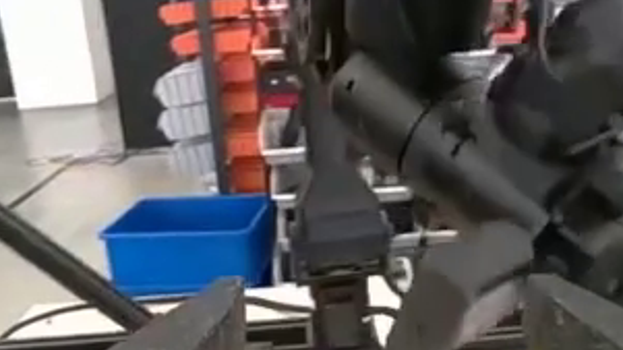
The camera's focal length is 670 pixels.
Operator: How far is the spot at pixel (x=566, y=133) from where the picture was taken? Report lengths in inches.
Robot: 8.8 inches
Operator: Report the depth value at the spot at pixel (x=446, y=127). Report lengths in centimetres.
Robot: 25.6 centimetres
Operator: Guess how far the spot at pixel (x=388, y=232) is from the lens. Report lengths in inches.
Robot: 22.1 inches
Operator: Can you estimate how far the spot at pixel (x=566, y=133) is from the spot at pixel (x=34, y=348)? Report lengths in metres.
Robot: 0.576 metres
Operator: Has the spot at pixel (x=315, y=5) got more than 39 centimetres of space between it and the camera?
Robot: no
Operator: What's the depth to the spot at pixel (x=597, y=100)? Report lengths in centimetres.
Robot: 21.6 centimetres
